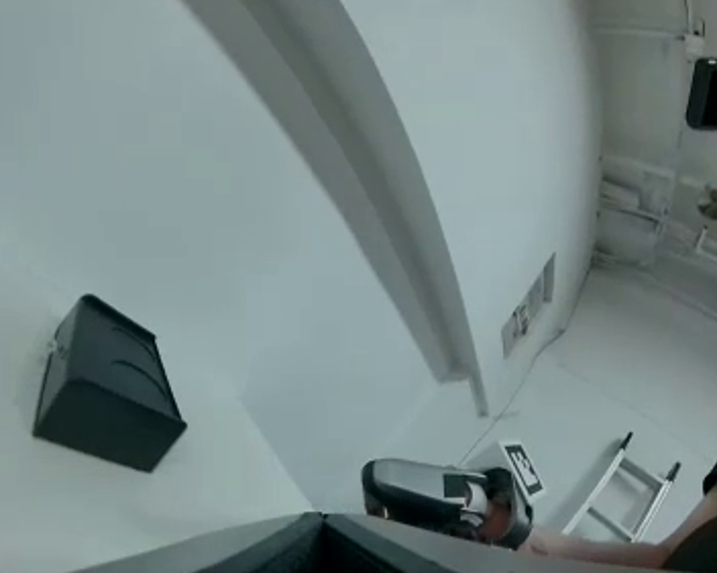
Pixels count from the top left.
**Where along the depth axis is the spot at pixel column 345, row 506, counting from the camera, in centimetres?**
138.7 cm

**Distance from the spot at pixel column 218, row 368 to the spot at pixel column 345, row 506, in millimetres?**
1249 mm

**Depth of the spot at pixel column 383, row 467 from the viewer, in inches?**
7.7 in

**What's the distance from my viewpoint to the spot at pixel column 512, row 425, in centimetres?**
185.9 cm

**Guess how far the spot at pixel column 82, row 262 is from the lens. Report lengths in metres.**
0.435 m

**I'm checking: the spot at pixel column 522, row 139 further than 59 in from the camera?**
No

